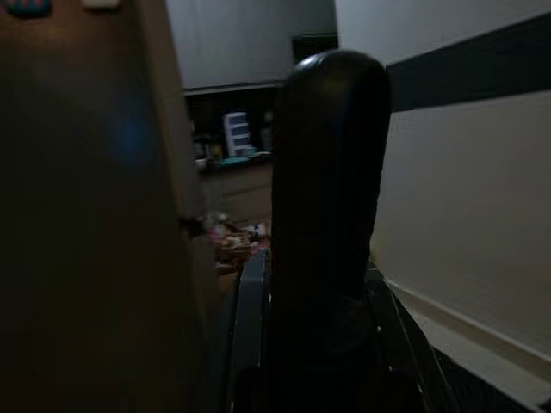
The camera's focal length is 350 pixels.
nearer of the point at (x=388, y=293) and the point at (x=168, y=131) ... the point at (x=388, y=293)
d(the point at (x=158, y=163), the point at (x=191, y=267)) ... 23 centimeters
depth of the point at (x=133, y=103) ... 76 centimeters
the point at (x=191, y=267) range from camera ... 74 centimeters
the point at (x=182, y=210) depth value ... 73 centimeters
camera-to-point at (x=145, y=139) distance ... 76 centimeters
